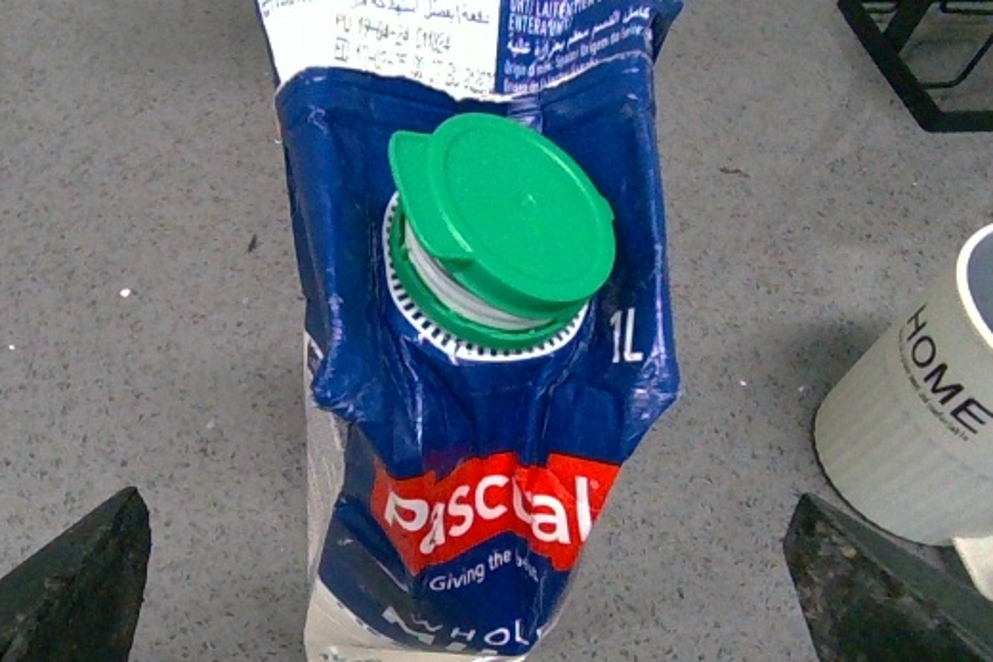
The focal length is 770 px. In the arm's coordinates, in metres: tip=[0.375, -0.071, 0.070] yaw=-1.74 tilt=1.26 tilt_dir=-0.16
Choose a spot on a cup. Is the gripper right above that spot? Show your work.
Cup: pixel (911, 422)
Where the gripper would land: (456, 591)
Offset right in the picture ≈ 0.163 m
Offset up in the picture ≈ 0.105 m
Picture right, in the arm's axes = (cos(yaw), sin(yaw)) = (cos(-1.74), sin(-1.74)) = (-0.168, -0.986)
Picture up, in the arm's axes = (-sin(yaw), cos(yaw)) = (0.986, -0.168)
Move = offset right × picture right + offset up × picture up = 0.163 × (-0.168, -0.986) + 0.105 × (0.986, -0.168) = (0.076, -0.178) m
New position = tip + move = (0.375, -0.071) + (0.076, -0.178) = (0.451, -0.249) m
Distance to move = √(0.076² + (-0.178)²) = 0.194 m
Lined up (within 0.02 m)? 0.194 ≥ 0.02, so no
